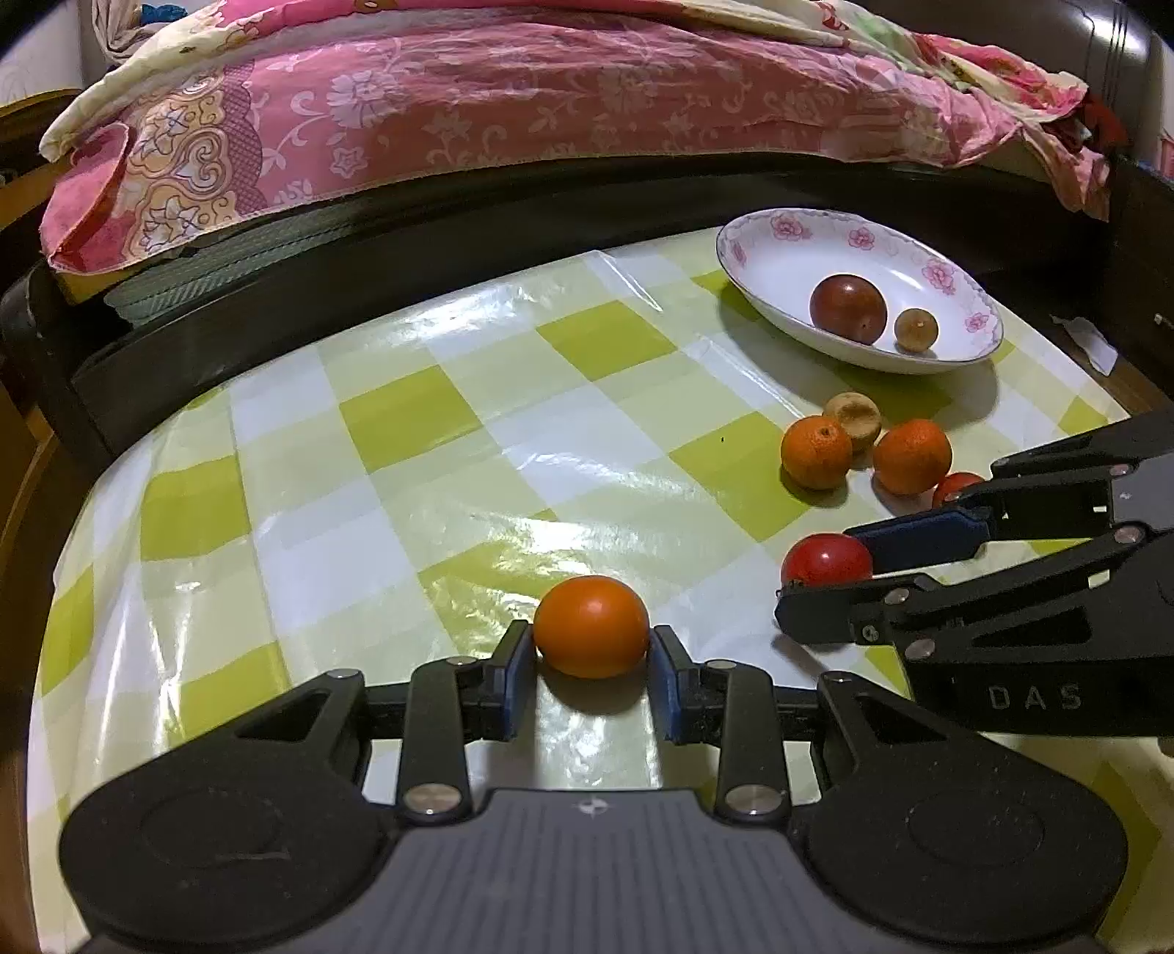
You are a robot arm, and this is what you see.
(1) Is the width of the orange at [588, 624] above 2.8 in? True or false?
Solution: false
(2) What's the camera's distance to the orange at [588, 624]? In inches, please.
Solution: 5.5
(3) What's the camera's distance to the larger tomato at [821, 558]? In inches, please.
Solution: 6.4
